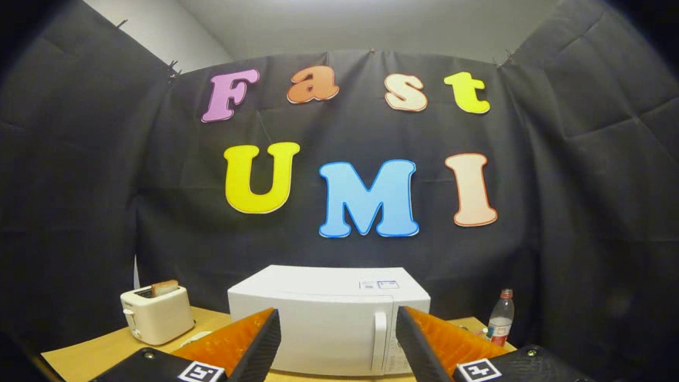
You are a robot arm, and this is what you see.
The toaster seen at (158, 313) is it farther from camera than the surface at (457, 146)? nope
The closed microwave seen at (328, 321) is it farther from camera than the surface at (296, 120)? nope
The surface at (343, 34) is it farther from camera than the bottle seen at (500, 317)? yep
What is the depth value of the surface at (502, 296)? 44.7 cm
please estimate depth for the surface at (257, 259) 85.6 cm
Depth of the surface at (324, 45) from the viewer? 211.4 cm
